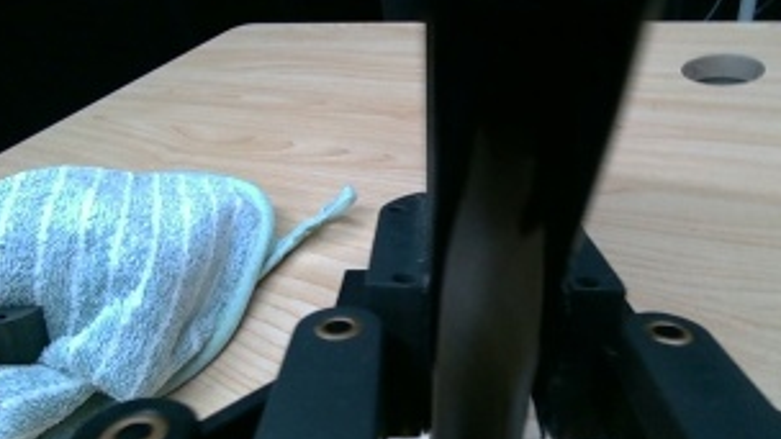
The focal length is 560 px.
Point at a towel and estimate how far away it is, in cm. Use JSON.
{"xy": [98, 252], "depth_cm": 21.4}
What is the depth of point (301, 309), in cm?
26.0
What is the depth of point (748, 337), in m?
0.202
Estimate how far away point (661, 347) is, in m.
0.069
